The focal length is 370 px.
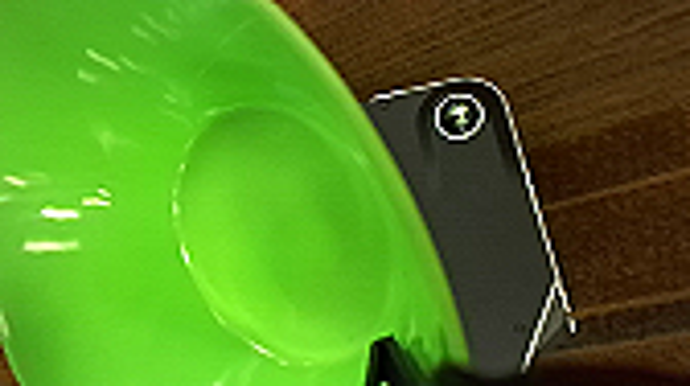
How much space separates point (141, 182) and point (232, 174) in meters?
0.043

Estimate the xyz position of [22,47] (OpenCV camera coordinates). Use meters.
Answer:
(-0.120, -0.054, 0.138)

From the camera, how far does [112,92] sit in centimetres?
15.2

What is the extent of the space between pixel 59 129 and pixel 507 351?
15.68 inches

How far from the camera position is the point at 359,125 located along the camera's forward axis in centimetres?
10.0

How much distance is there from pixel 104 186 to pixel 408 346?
14.7cm

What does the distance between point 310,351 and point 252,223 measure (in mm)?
63

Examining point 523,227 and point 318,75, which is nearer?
point 318,75

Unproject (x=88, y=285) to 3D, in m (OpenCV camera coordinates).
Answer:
(-0.115, 0.042, 0.166)

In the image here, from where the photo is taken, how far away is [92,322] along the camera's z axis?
0.540ft

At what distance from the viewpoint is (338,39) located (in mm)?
631

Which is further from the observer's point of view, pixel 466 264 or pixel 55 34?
pixel 466 264

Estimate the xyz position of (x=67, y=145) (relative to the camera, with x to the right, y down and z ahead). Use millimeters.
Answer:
(-118, -20, 159)

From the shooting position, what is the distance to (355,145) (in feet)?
0.343

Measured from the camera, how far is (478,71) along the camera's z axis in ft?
1.542

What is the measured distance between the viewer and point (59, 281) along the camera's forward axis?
16.4 cm

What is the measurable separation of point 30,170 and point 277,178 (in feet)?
0.344

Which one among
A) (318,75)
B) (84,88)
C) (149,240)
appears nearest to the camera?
(318,75)

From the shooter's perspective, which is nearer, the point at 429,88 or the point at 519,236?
the point at 519,236

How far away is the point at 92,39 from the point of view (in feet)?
0.446

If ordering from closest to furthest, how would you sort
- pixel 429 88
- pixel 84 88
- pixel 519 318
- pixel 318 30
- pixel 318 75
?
1. pixel 318 75
2. pixel 84 88
3. pixel 519 318
4. pixel 429 88
5. pixel 318 30

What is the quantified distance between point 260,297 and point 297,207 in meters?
0.048

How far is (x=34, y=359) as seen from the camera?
0.159 meters
